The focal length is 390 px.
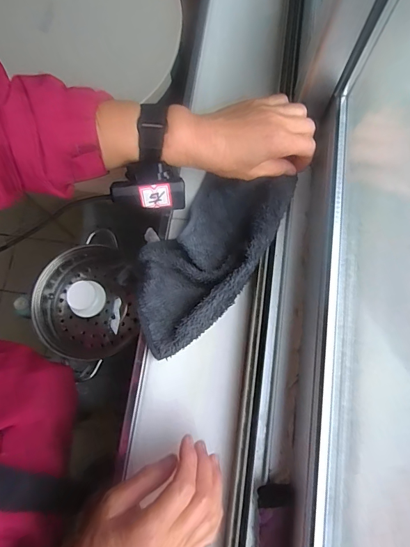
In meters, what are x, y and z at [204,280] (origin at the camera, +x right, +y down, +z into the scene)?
(-0.001, 0.007, 0.424)

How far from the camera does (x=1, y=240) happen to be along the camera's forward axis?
1488mm

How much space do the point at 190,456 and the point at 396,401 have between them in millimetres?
248

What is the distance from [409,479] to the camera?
1.387 feet

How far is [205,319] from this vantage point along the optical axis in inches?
15.96

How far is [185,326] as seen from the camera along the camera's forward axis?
0.406 m

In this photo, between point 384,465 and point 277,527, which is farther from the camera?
point 384,465

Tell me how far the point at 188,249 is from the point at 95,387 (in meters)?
0.461

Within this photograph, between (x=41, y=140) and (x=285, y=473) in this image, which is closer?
(x=41, y=140)

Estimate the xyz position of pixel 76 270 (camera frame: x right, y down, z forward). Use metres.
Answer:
(-0.218, -0.006, 0.666)

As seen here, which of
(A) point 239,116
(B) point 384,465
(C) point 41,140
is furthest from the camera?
(B) point 384,465

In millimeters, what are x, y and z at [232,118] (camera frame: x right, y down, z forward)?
(26, -147, 359)

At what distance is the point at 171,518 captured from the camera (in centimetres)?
30.4

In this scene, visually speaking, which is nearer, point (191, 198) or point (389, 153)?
point (389, 153)

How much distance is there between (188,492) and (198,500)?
0.042 feet

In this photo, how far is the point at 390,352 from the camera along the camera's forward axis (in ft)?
1.452

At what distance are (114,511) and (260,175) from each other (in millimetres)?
325

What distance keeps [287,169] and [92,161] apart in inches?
7.85

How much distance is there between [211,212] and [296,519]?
1.020ft

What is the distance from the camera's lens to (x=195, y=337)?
1.348 feet

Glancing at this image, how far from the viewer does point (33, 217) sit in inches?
56.02

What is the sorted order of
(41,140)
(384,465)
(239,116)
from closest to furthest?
(41,140), (239,116), (384,465)

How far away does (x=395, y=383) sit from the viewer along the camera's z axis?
0.439 m
